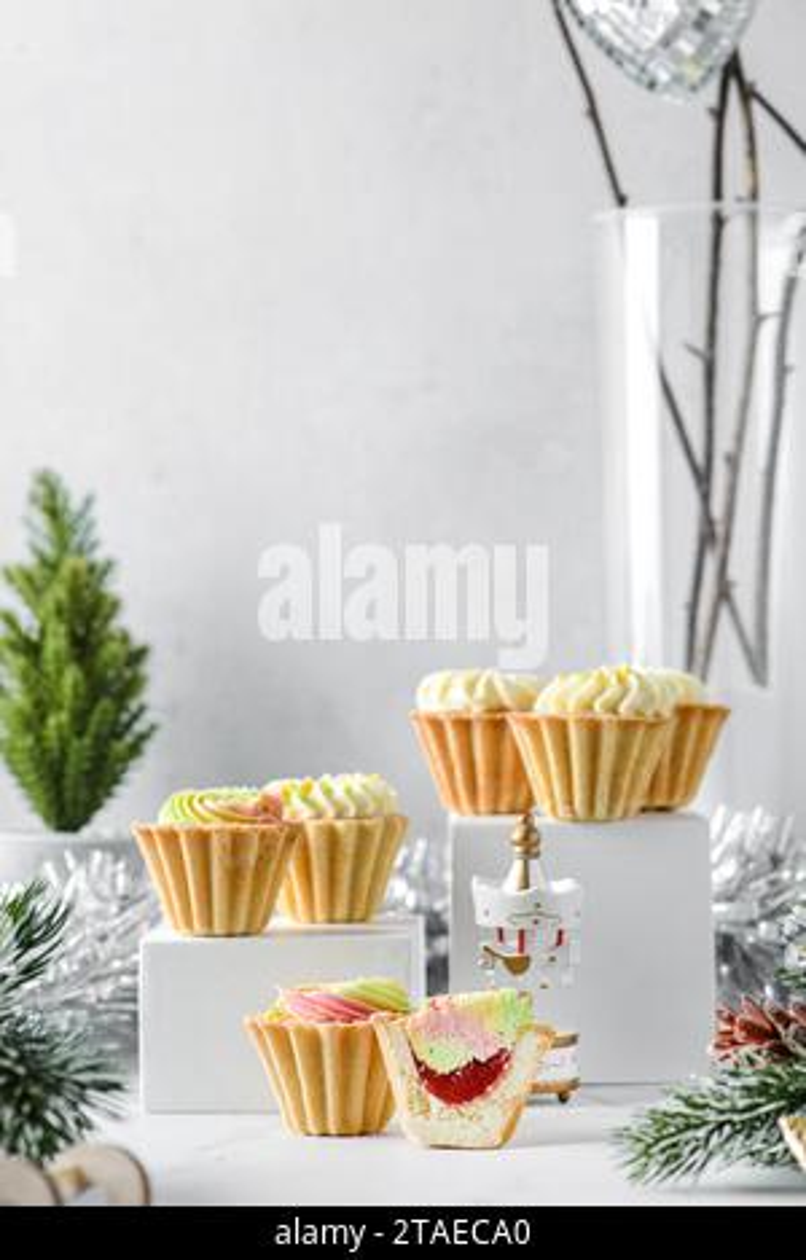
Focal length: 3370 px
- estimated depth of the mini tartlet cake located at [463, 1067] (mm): 1278
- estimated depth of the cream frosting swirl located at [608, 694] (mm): 1405
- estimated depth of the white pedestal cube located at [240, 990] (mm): 1368
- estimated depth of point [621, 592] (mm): 1552
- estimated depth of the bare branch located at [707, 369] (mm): 1540
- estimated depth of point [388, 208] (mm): 1766
